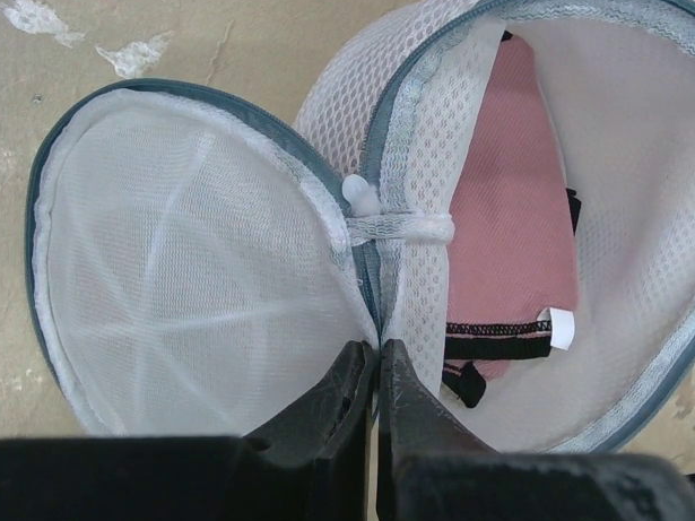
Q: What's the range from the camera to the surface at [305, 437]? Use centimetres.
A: About 7.6 centimetres
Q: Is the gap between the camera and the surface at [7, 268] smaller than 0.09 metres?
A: No
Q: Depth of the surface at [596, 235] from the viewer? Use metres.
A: About 0.226 metres
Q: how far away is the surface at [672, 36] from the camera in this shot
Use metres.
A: About 0.147 metres
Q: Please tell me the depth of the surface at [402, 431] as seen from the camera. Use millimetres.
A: About 78 millimetres
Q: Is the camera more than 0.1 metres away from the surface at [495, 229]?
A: Yes
